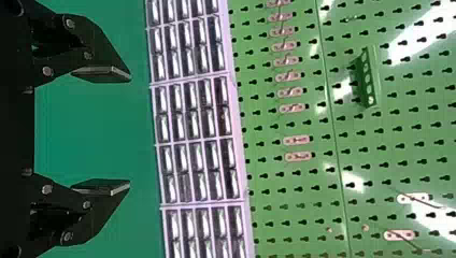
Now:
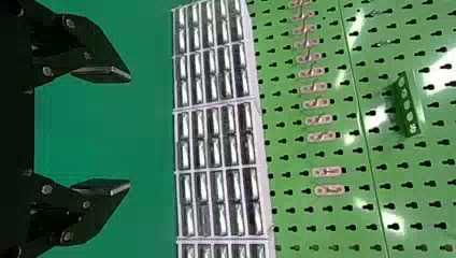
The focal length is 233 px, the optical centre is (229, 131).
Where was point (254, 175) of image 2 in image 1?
[230, 145]
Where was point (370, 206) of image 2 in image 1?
[332, 169]
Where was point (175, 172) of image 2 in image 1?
[156, 145]
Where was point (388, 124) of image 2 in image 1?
[351, 96]
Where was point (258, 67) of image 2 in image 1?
[233, 39]
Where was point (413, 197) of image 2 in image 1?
[367, 159]
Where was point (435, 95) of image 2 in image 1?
[391, 69]
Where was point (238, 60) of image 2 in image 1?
[213, 34]
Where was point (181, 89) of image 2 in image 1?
[157, 63]
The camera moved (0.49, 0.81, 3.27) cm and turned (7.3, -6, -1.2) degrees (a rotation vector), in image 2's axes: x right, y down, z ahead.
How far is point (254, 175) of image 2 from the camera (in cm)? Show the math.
In image 1: (230, 145)
Lens distortion: small
With the camera's turn undone = (230, 145) rotated by (-7.3, 6, 1.2) degrees = (254, 176)
Shift in y = 176 − 175 = 1 px, too small to triangulate
Estimated depth ≈ 54.6 cm
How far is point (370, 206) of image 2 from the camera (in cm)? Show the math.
In image 1: (332, 169)
Lens distortion: small
With the camera's turn undone = (332, 169) rotated by (-7.3, 6, 1.2) degrees = (365, 206)
Shift in x = 365 − 370 = -5 px, too small to triangulate
Estimated depth ≈ 60.1 cm
